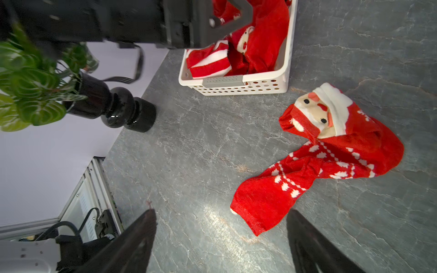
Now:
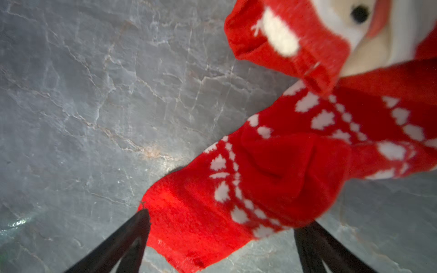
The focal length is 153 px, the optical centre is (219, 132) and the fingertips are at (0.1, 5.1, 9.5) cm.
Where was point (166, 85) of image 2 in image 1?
[252, 139]
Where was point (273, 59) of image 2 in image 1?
[297, 132]
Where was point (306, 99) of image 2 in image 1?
[313, 147]
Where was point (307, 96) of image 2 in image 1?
[313, 146]
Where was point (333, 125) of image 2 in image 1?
[326, 157]
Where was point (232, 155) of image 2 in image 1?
[281, 168]
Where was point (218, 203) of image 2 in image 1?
[276, 183]
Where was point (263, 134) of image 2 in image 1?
[295, 160]
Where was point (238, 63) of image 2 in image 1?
[284, 132]
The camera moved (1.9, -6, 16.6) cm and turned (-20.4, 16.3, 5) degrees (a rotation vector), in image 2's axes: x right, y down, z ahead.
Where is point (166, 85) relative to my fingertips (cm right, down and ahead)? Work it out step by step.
Same point in image 1: (252, 139)
Lens distortion: small
Corrected for the turn = (252, 139) rotated by (20.4, -16.3, -5) degrees = (206, 82)
Shift in x = 206 − 166 = 40 px
Pixels from centre = 206 − 219 = -13 px
Depth = (focal length × move right − pixels from centre × move ahead) ÷ shift = (153 × 1.9 − (-13) × 16.6) ÷ 40 = (290.7 − (-215.8)) ÷ 40 = 506.5 ÷ 40 = 12.7 cm
Right of the camera ≈ -4.3 cm
Down from the camera ≈ -3.6 cm
From the fingertips = (right, down, depth) − fingertips = (-4.3, -3.6, 12.7) − (0.1, 5.1, 9.5) = (-4.4, -8.7, 3.2) cm
Would the fingertips close on that exact spot? no
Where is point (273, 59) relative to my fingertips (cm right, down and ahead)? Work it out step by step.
Same point in image 1: (297, 132)
Lens distortion: small, but non-square pixels can throw off triangulation
Estimated depth ≈ 8.7 cm
Right of the camera ≈ 3.1 cm
Down from the camera ≈ -3.9 cm
From the fingertips = (right, down, depth) − fingertips = (3.1, -3.9, 8.7) − (0.1, 5.1, 9.5) = (3.0, -9.0, -0.8) cm
Would the fingertips close on that exact spot? no
